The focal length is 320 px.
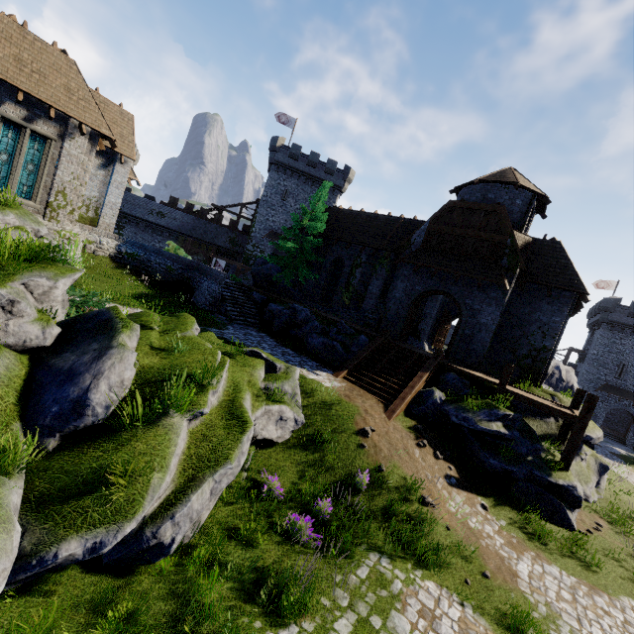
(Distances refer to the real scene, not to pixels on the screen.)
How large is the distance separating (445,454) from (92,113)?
24.7 m

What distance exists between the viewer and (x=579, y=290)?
1714 centimetres

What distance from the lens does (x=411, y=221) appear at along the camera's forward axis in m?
24.7

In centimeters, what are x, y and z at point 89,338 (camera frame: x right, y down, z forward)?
(-486, 46, 677)

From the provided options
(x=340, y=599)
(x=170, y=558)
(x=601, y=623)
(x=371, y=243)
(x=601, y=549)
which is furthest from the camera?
(x=371, y=243)

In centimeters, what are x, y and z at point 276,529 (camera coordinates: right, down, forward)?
(-91, 481, 718)

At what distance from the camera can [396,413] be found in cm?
1245

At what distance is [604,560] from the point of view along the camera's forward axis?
9773mm

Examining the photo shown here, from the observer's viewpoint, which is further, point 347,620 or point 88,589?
point 347,620

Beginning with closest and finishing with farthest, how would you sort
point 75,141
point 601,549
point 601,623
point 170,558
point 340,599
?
1. point 170,558
2. point 340,599
3. point 601,623
4. point 601,549
5. point 75,141

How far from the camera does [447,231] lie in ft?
61.8

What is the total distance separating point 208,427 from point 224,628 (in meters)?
3.40

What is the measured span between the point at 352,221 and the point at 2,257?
2319 centimetres

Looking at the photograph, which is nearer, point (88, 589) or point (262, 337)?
point (88, 589)

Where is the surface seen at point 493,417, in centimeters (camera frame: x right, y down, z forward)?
(711, 404, 1275)

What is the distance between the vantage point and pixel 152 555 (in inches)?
206

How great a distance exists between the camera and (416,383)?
45.8 ft

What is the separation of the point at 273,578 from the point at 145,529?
2.65 metres

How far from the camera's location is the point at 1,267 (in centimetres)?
665

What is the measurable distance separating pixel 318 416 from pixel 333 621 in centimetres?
576

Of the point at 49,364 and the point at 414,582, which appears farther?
the point at 414,582

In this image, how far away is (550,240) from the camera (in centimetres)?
1983

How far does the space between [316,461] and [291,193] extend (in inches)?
1557
